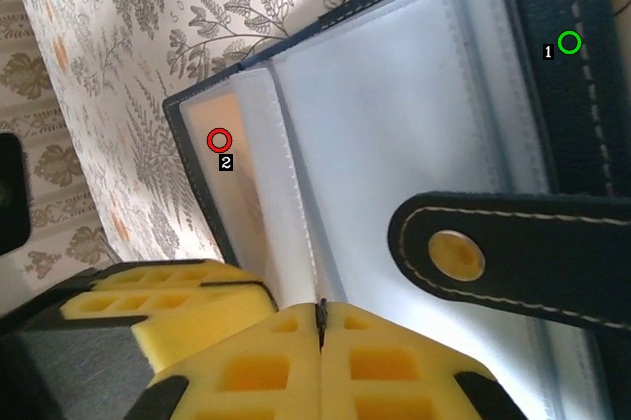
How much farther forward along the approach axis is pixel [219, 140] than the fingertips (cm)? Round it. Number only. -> 7
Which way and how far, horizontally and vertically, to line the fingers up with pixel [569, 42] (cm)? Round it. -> 4 to the right, 6 up
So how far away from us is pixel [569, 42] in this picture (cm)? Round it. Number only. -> 6
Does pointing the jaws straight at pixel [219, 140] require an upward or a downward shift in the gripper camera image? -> up
